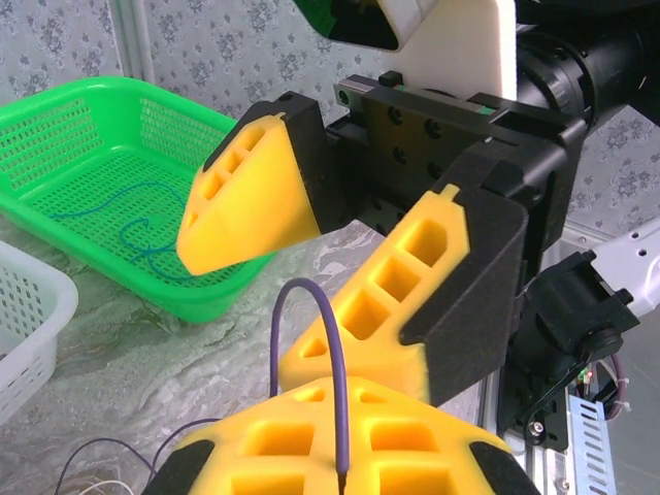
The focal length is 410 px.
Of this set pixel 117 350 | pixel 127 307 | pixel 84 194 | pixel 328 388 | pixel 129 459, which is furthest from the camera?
pixel 84 194

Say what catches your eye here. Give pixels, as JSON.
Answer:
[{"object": "purple cable", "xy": [332, 351]}]

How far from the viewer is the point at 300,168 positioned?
6.35 inches

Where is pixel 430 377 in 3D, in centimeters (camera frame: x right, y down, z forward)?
(2.3, 3.1, 9.5)

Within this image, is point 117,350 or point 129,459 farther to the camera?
point 117,350

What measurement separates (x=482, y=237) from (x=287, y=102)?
0.099m

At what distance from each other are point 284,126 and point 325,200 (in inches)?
1.61

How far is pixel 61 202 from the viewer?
50.4 cm

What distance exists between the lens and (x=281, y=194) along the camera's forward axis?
6.34 inches

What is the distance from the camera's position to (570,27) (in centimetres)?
15.5

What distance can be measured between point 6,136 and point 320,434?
1.879 ft

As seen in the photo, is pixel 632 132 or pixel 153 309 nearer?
pixel 153 309

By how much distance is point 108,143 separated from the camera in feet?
1.905

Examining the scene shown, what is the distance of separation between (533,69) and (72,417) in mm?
417

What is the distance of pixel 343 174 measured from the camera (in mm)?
177

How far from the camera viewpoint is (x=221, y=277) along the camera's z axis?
467mm

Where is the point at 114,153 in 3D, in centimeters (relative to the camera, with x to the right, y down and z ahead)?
(-32.1, -13.8, 58.5)

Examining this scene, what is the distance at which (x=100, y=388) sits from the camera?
1.201 ft
